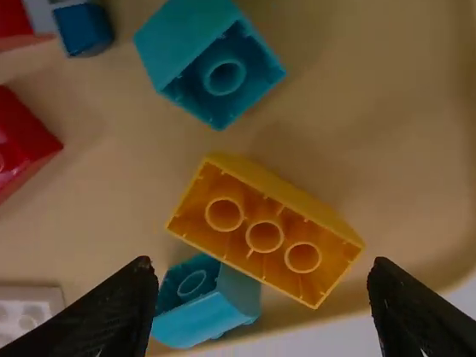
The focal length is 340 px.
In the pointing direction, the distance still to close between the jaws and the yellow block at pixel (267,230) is 2.4 cm.
